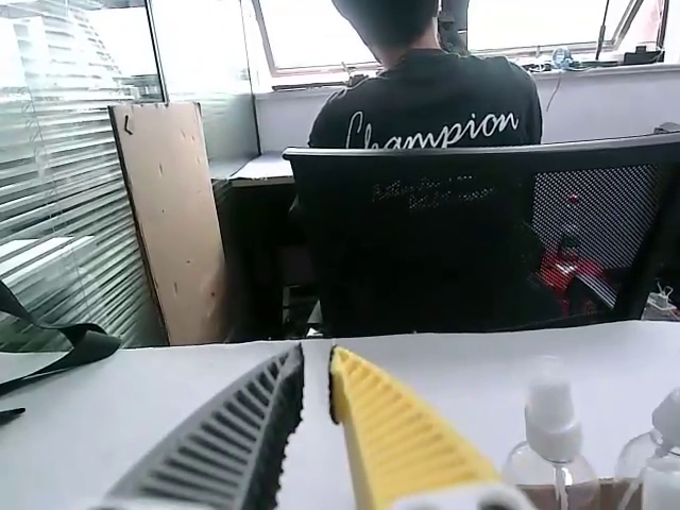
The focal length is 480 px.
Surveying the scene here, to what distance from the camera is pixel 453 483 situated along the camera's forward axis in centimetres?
7.4

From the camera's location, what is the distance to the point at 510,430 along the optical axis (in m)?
0.320

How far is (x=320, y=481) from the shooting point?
0.290 metres

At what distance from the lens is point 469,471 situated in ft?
0.252

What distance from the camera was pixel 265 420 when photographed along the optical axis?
0.094 m

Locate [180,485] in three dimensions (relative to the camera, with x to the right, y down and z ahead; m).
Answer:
(-0.025, 0.039, 0.080)

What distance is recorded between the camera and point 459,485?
0.074 m

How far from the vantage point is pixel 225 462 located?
84 millimetres

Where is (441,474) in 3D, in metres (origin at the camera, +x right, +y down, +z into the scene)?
(0.017, 0.035, 0.076)

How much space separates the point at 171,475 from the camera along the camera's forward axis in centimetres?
8.2

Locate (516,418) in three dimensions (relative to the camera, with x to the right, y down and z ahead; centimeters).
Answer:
(12.6, 11.4, 32.9)

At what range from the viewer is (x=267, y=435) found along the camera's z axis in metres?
0.091
